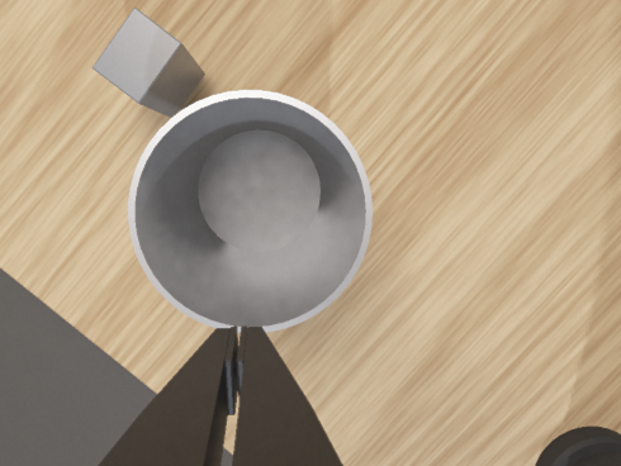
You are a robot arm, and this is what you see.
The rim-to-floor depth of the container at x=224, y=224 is 17.3 centimetres.
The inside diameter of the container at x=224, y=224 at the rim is 9.9 centimetres.
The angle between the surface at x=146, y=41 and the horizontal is 0 deg.
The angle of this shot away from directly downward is 9 deg.
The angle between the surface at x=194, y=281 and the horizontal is 90 deg.
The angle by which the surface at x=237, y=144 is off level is 0 deg.
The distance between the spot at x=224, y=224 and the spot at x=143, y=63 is 14.6 centimetres.
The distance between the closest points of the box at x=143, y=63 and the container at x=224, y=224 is 3.2 centimetres.
